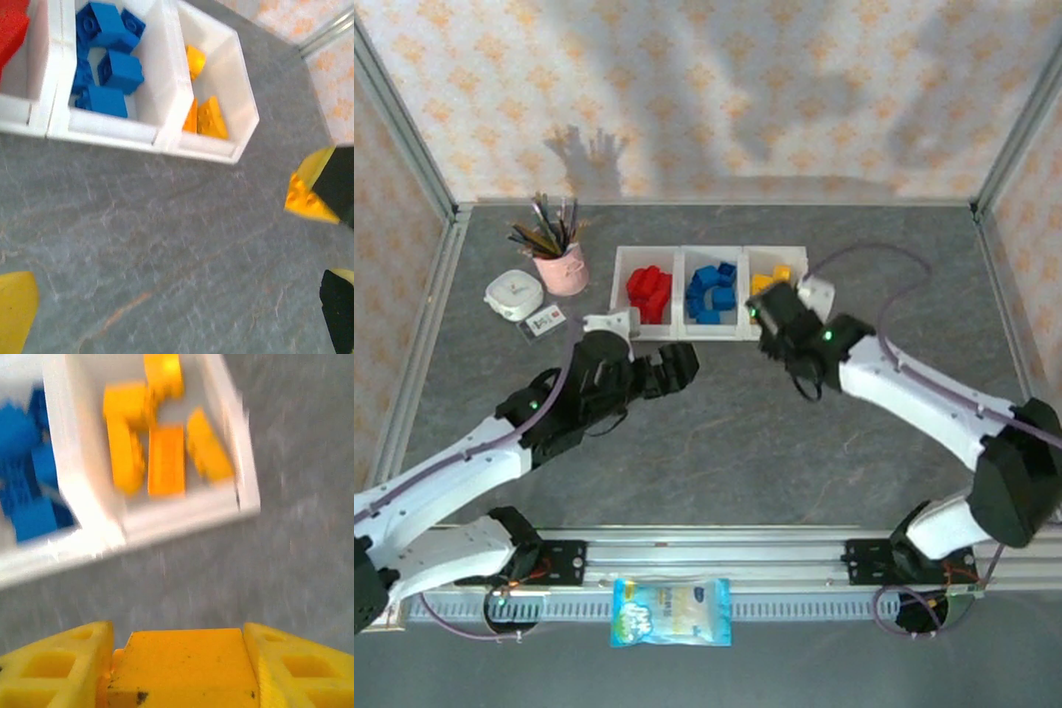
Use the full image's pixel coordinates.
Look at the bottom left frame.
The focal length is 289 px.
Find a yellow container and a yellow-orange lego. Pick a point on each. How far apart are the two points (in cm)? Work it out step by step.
Yellow container: pixel (185, 512), depth ≈ 21.5 cm
Yellow-orange lego: pixel (183, 667), depth ≈ 7.7 cm
Offset in the image plane ≈ 4.9 cm
Depth offset = 21.5 - 7.7 = 13.8 cm
Distance = sqrt(offset in the image plane^2 + depth offset^2) = sqrt(4.9^2 + 13.8^2) = 14.6 cm
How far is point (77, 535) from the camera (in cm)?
22.3
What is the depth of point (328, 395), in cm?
25.3
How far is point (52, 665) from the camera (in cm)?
7.1
